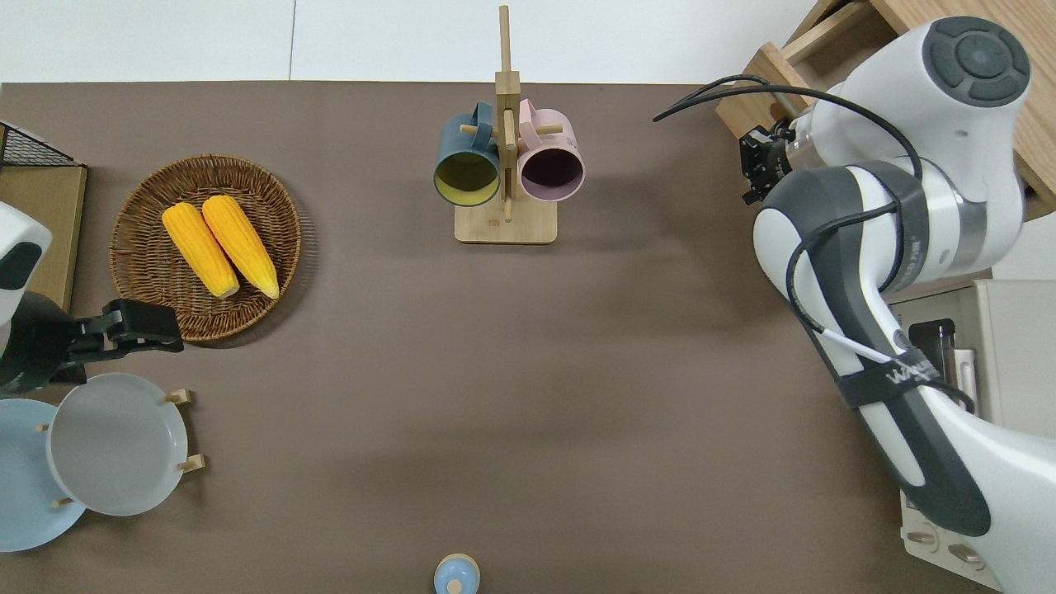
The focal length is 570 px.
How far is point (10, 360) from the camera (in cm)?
36.4
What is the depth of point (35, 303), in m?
0.39
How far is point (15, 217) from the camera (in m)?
0.35
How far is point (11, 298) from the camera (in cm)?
34.7
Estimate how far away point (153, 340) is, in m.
0.46
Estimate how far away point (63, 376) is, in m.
0.49
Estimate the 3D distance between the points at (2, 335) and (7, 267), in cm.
4.3
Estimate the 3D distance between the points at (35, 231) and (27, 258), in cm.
1.7
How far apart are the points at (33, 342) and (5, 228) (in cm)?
8.0
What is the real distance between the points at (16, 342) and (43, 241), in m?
0.07
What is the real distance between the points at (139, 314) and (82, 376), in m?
0.14
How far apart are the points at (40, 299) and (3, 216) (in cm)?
7.7
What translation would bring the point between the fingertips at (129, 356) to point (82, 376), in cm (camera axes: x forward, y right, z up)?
-0.6, -3.8, -1.7
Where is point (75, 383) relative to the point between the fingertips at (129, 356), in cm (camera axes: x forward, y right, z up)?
-1.5, -3.7, -2.2
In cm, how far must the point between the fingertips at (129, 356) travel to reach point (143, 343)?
7.3
